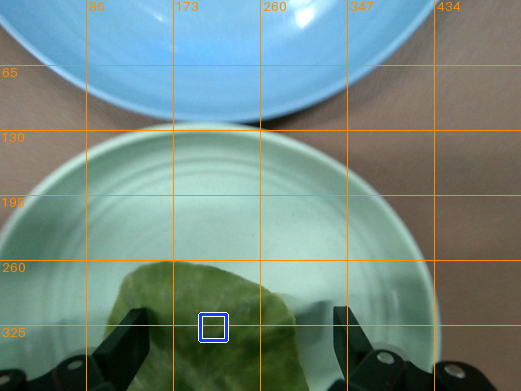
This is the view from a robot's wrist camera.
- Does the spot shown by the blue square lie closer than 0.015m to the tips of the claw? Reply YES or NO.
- NO
